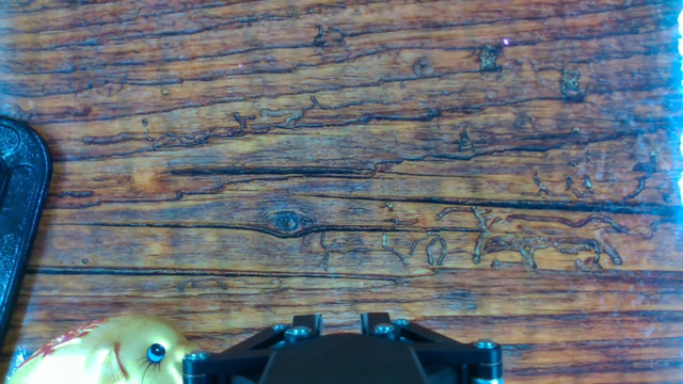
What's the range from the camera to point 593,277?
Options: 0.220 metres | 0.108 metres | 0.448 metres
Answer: 0.448 metres
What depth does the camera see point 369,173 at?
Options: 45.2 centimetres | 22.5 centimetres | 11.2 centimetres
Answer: 45.2 centimetres
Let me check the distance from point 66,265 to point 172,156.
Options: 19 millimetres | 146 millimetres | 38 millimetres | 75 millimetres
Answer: 146 millimetres
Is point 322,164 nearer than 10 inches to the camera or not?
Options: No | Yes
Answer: No
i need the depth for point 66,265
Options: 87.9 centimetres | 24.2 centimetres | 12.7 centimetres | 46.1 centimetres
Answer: 46.1 centimetres
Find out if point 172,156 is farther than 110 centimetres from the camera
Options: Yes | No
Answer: No
